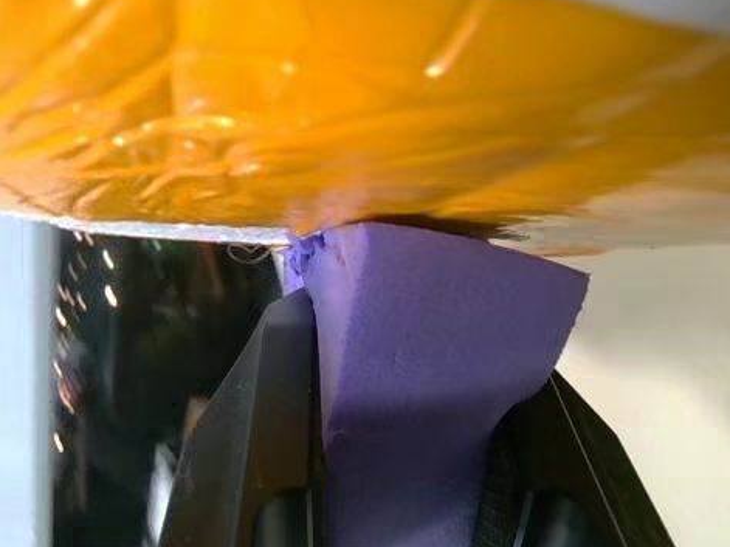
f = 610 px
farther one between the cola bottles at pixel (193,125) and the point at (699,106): not in the image
the point at (622,476) distance to camera (centimetres): 7
the point at (555,498)–the point at (490,431) distance (centimetres): 1
